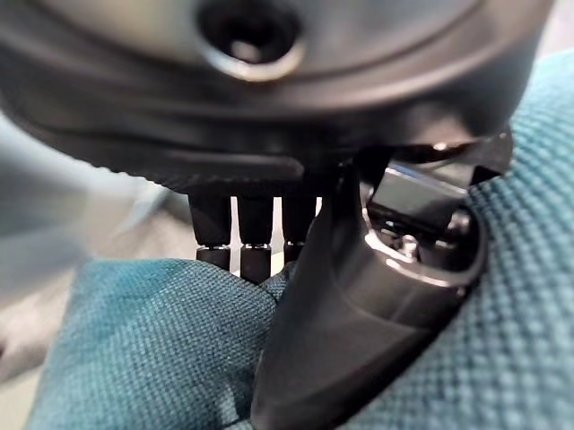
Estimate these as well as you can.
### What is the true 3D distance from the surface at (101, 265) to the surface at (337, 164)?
0.096 m

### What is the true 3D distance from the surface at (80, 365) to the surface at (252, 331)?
0.051 m

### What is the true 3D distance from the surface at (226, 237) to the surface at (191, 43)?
0.112 m

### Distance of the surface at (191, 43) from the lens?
0.044 m

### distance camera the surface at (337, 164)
0.067 m

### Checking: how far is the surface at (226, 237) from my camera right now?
0.147 m

